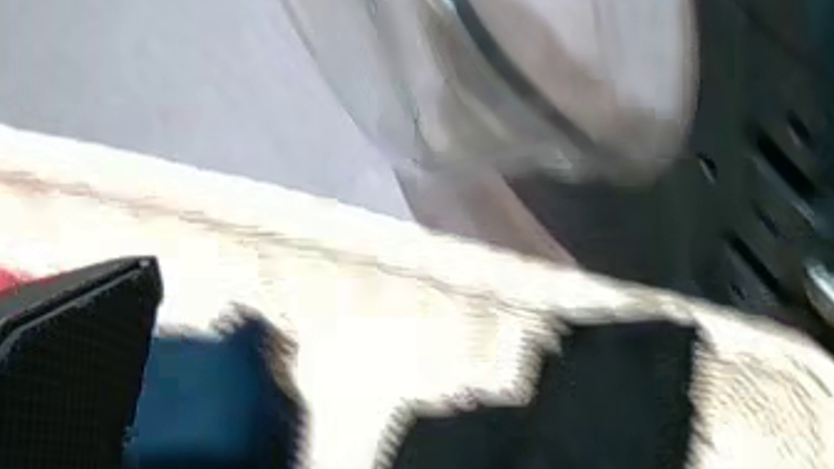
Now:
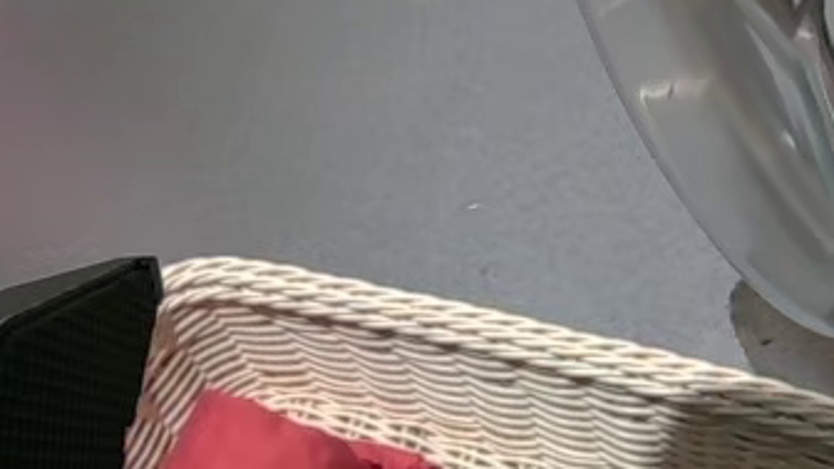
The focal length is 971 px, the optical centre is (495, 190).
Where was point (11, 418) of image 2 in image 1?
on the gripper
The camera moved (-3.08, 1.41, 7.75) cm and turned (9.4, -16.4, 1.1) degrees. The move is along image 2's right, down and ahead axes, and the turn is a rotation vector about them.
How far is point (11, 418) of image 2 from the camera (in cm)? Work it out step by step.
Same point in image 1: it moves with the camera, so can't triangulate
Depth by eye ≈ 7.7 cm
